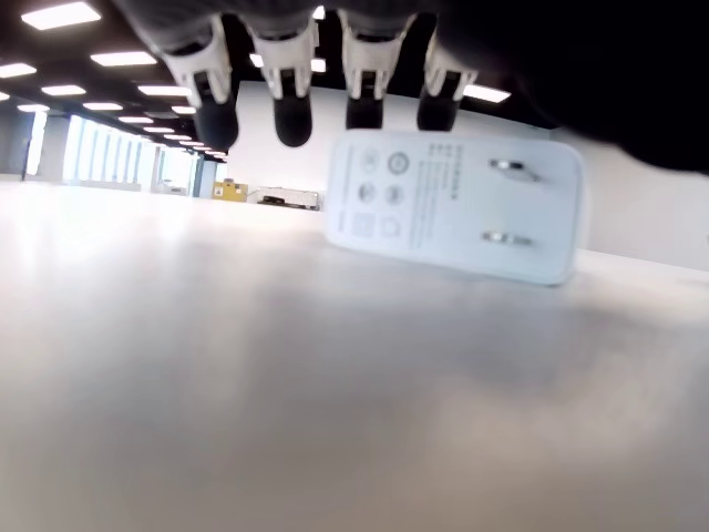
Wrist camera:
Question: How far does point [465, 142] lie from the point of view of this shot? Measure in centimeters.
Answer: 10.4 centimeters

